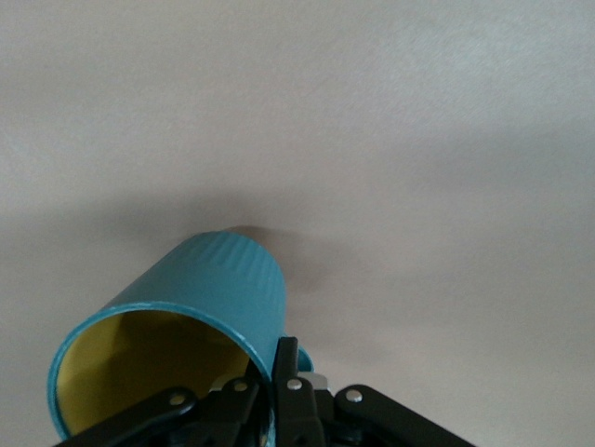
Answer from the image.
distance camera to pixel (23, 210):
0.230 metres
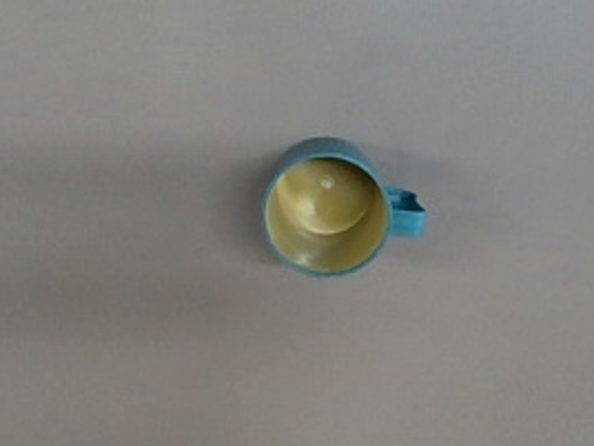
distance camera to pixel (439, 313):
0.657 metres
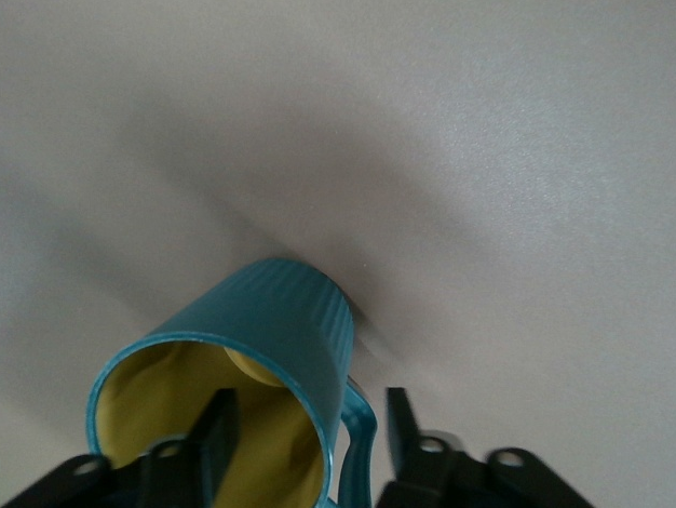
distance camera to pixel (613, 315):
0.186 metres
